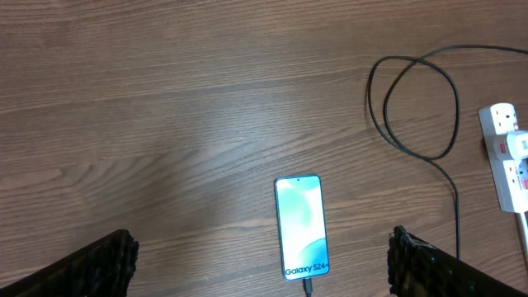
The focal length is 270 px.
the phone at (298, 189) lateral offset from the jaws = 5.2 centimeters right
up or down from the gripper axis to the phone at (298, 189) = down
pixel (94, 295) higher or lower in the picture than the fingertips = lower
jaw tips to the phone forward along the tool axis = 28.2 centimeters
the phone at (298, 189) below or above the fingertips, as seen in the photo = above
